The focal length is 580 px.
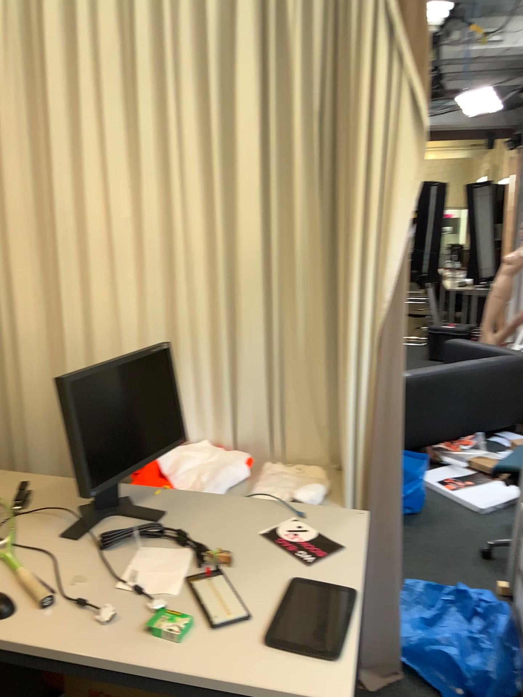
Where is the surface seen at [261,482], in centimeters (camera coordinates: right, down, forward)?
(0, 53, 219)

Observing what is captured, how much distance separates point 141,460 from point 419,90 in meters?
1.47

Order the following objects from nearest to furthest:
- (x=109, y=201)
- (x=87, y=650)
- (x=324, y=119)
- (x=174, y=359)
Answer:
(x=87, y=650)
(x=324, y=119)
(x=109, y=201)
(x=174, y=359)

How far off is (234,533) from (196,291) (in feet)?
3.02

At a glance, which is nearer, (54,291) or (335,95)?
(335,95)

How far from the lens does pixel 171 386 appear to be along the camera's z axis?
2.03 meters

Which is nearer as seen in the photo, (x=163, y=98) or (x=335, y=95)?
(x=335, y=95)

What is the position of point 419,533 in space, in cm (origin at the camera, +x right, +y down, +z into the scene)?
(87, 105, 317)

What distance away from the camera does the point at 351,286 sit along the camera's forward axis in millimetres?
1907

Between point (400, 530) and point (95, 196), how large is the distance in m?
2.33

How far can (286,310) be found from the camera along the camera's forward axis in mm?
2145

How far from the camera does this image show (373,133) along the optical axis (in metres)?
1.81

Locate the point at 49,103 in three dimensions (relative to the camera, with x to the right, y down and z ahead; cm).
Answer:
(-76, -86, 210)

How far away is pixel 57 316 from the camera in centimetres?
229

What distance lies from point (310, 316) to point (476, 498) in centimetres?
186

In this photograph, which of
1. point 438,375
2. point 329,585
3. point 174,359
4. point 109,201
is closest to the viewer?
point 329,585

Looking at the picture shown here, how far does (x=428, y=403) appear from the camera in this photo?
4121 mm

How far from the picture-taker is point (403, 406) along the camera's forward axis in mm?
4000

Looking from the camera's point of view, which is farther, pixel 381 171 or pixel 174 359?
pixel 174 359

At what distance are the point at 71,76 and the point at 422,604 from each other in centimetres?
251

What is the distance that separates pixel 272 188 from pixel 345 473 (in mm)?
1030

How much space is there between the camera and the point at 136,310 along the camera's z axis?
2270 mm

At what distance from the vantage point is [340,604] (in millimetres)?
1378
